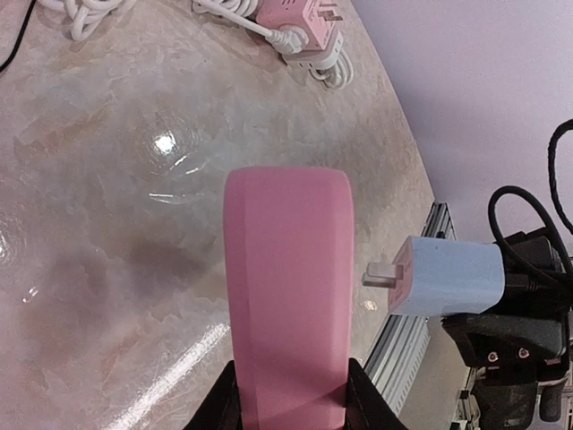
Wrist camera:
Measured in 3D, the distance from point [500, 20] to point [243, 260] is 28.2 inches.
Seen from the camera, point [102, 410] lies at a depth of 6.1 inches.
Relative to the camera, point [243, 260] sits at a depth of 2.8 inches.
From the camera's viewpoint, the closer of point [500, 20] and point [41, 56] is point [41, 56].
From the viewpoint of this photo, point [36, 342] is 5.4 inches away.
